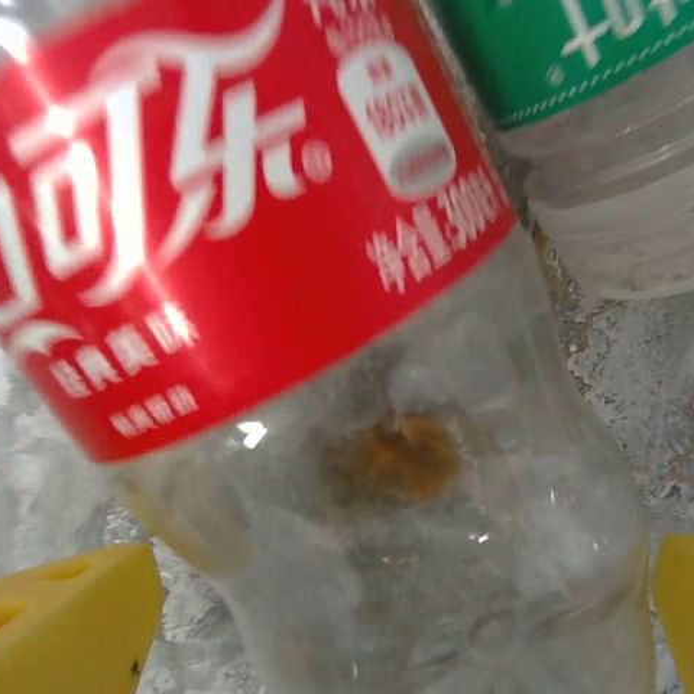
How far is the green label from the end of the gripper fingers (centimeters)? Leave out the unit.
7.6
how much to move the arm left or right and up or down so it lines up with the bottle at (414, 430)
[centimeters]
0.2 right, 0.6 up
fingertips to the bottle at (414, 430), forward component along the gripper's pointing direction only (centimeters)? Leave out the unit.
3.0
